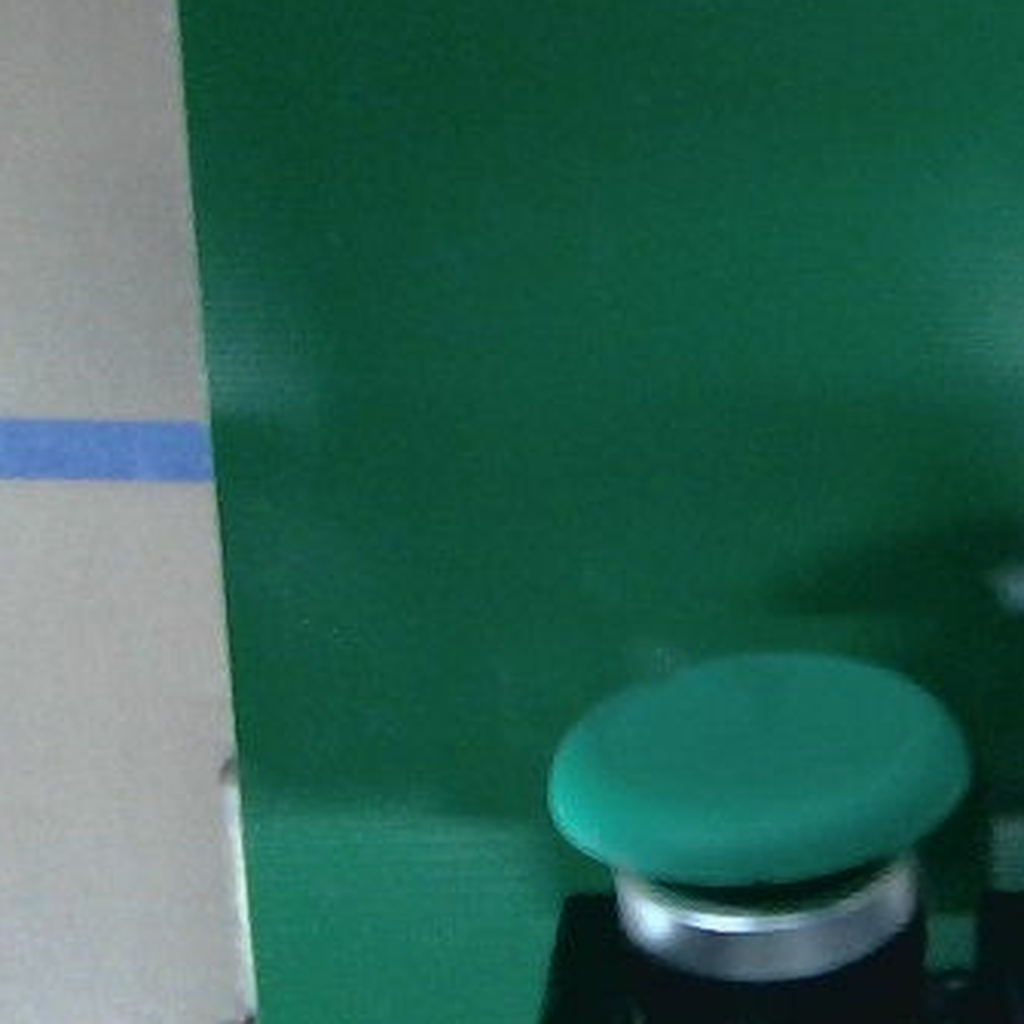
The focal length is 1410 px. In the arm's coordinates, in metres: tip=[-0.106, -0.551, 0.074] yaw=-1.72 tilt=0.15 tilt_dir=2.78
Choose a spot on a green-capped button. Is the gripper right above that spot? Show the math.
Green-capped button: at (744, 771)
Spot straight below the gripper: (817, 965)
Error right in the picture ≈ -0.008 m
Error up in the picture ≈ 0.029 m
Picture right, in the arm's axes = (cos(yaw), sin(yaw)) = (cos(-1.72), sin(-1.72)) = (-0.149, -0.989)
Picture up, in the arm's axes = (-sin(yaw), cos(yaw)) = (0.989, -0.149)
Move = error right · picture right + error up · picture up = -0.008 · (-0.149, -0.989) + 0.029 · (0.989, -0.149) = (0.030, 0.004) m
Target = tip + move = (-0.106, -0.551) + (0.030, 0.004) = (-0.076, -0.547) m
Distance to move = √(0.030² + 0.004²) = 0.030 m
Lined up (within 0.02 m)? 0.030 ≥ 0.02, so no
